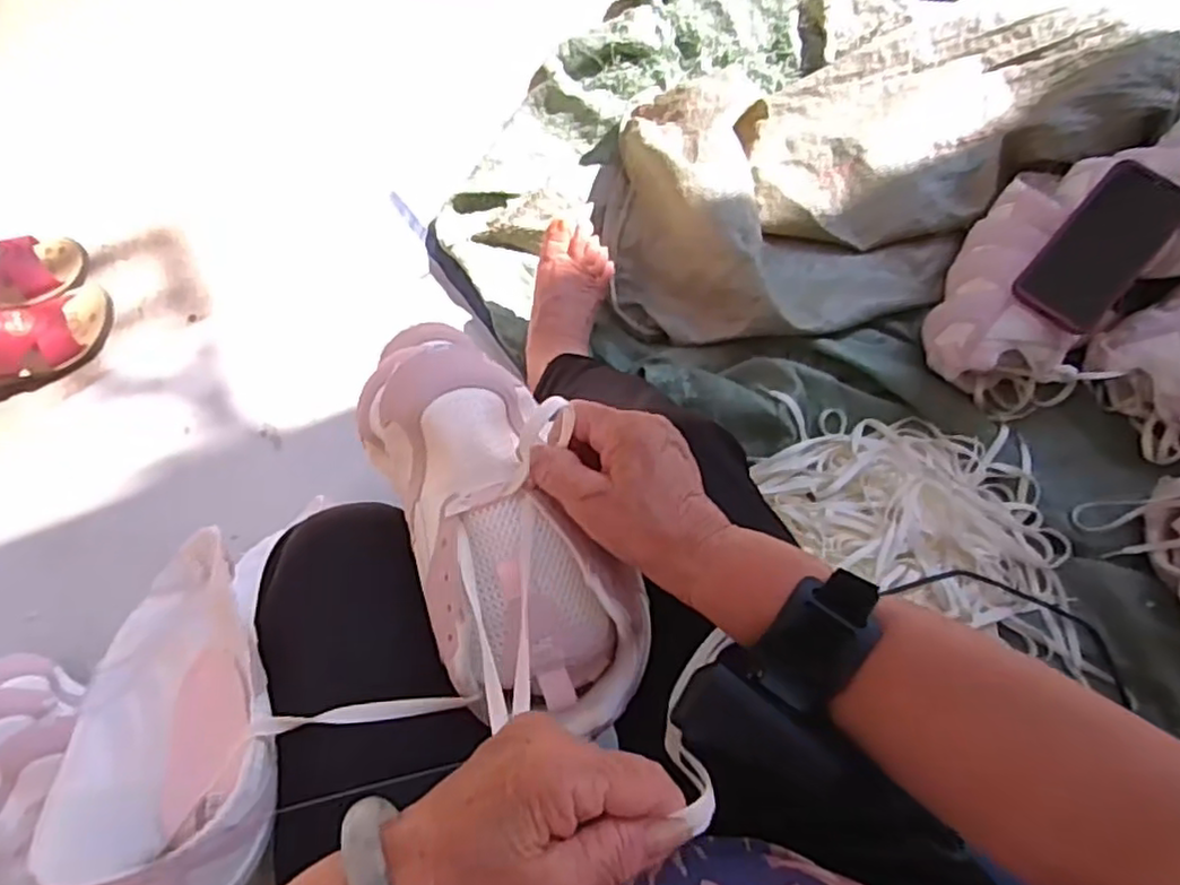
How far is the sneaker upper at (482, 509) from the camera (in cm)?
38.2
